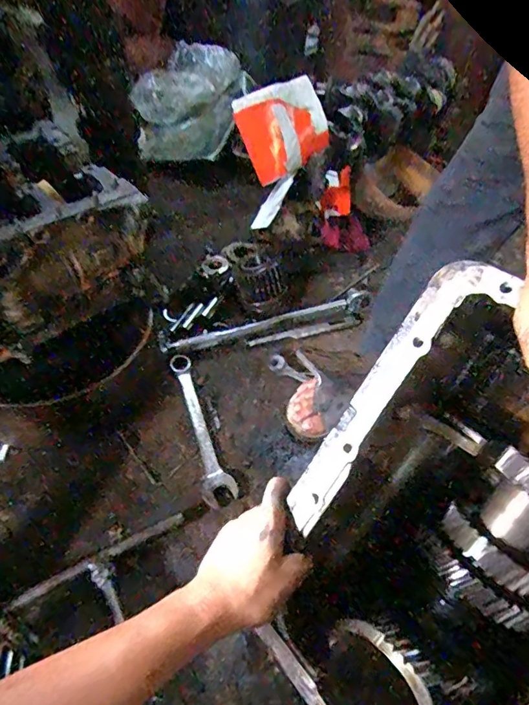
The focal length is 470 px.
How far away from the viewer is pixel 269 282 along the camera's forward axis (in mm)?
998

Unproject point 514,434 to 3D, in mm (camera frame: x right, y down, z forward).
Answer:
(302, 99, 564)

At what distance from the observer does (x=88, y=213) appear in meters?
0.622

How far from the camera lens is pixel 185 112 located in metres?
1.537

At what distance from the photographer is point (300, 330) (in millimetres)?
970

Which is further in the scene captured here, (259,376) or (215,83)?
(215,83)

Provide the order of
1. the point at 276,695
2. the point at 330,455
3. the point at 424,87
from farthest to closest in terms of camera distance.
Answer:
the point at 424,87 > the point at 276,695 > the point at 330,455

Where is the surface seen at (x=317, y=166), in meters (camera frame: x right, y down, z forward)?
(0.118, -0.410, 1.029)

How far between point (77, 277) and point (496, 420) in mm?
608

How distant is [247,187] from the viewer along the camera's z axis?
4.612ft

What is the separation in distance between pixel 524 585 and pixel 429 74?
1.326 metres

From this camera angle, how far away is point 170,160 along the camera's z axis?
137.6 centimetres

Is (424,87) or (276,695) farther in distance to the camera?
(424,87)

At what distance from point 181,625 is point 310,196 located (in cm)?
93.9

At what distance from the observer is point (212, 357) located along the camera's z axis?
903 mm

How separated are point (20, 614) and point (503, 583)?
0.569 metres

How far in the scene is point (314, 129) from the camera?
991 millimetres

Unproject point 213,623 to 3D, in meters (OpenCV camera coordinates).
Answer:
(-0.038, 0.202, 0.349)

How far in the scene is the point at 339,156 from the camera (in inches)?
44.68

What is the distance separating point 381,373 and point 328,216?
0.931 m

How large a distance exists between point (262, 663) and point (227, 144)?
124.9cm

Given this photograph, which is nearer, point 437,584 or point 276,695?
point 437,584

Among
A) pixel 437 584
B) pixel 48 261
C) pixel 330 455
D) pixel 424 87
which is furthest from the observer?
pixel 424 87
